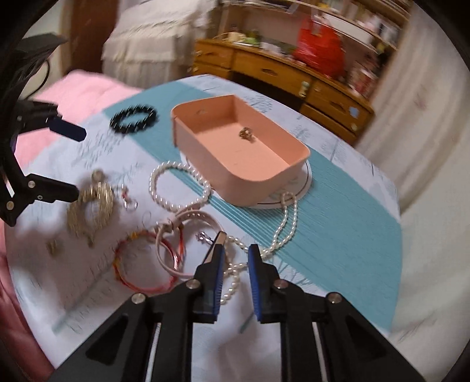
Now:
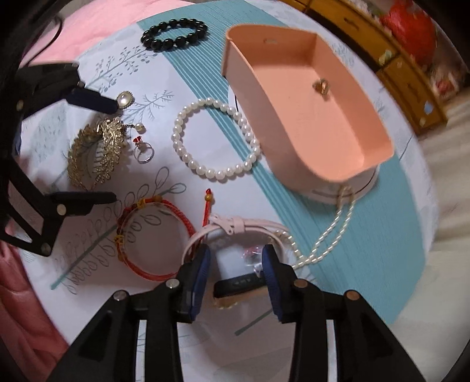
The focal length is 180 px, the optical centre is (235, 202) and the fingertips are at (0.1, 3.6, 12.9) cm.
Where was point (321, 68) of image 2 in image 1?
[243, 121]
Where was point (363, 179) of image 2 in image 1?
[299, 184]
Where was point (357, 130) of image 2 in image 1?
[279, 152]
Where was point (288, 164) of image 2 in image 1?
[231, 187]
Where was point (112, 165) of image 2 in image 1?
[107, 214]
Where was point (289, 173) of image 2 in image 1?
[235, 194]
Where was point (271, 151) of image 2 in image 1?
[219, 185]
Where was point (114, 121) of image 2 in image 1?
[104, 183]
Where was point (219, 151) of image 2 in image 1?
[183, 194]
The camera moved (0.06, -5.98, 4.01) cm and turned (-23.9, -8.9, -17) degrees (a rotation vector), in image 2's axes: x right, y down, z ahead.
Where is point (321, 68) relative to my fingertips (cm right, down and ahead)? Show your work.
In image 1: (243, 121)
Lens distortion: too large to triangulate
Depth by eye ≈ 16.0 cm
Right of the camera ≈ 10.8 cm
Down from the camera ≈ -16.8 cm
From the fingertips = (right, down, depth) - fingertips = (10.8, -16.8, 16.0) - (0.1, 3.6, 12.9) = (10.7, -20.4, 3.1) cm
Is that point where the fingertips would close? no
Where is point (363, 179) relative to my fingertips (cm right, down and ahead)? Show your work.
In image 1: (299, 184)
Lens distortion: too large to triangulate
Depth by eye ≈ 16.2 cm
Right of the camera ≈ 14.1 cm
Down from the camera ≈ -2.5 cm
From the fingertips = (right, down, depth) - fingertips = (14.1, -2.5, 16.2) - (0.1, 3.6, 12.9) = (14.0, -6.1, 3.3) cm
Is that point where the fingertips would close? no
